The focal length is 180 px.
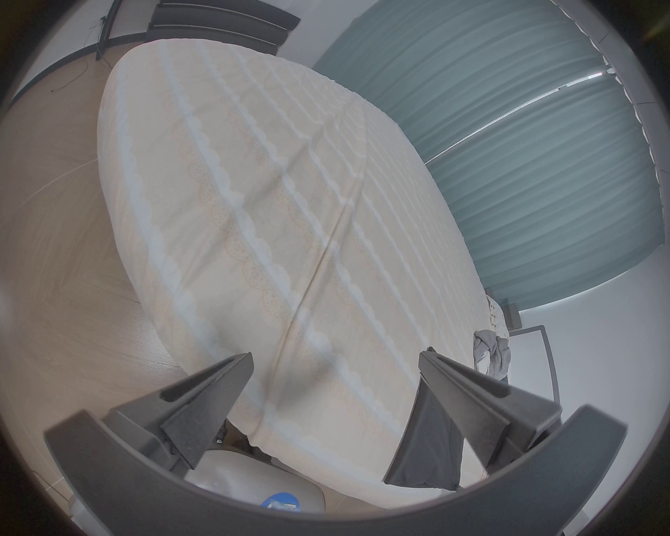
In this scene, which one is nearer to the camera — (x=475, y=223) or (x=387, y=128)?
(x=387, y=128)

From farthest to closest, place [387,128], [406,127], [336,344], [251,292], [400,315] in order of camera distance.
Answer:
1. [406,127]
2. [387,128]
3. [400,315]
4. [336,344]
5. [251,292]

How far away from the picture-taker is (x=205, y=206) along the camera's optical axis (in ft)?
0.422

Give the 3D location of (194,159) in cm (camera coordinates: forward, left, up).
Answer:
(12.7, 13.1, 10.2)

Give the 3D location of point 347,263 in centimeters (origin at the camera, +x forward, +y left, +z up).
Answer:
(22.0, -1.5, 0.5)

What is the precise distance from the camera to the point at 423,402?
0.730 feet

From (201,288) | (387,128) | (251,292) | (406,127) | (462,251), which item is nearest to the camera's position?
(201,288)

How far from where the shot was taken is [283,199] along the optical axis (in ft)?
0.612

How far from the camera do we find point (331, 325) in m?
0.177

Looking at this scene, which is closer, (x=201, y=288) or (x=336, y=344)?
(x=201, y=288)

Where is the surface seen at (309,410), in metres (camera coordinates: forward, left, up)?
(0.131, 0.022, -0.123)

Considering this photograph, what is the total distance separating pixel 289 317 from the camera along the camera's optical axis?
0.151 metres

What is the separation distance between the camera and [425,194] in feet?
2.158

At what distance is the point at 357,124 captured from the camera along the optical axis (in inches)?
17.09

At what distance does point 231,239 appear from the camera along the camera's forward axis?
0.138 meters

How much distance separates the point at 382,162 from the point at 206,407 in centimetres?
55.3

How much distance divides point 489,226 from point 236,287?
1.837 m

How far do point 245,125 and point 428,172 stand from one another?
4.006 ft

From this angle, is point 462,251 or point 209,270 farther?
point 462,251

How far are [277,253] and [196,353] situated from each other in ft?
0.348

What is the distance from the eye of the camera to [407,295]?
294 millimetres

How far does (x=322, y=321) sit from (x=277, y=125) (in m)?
0.273

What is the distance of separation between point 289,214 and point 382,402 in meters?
0.246
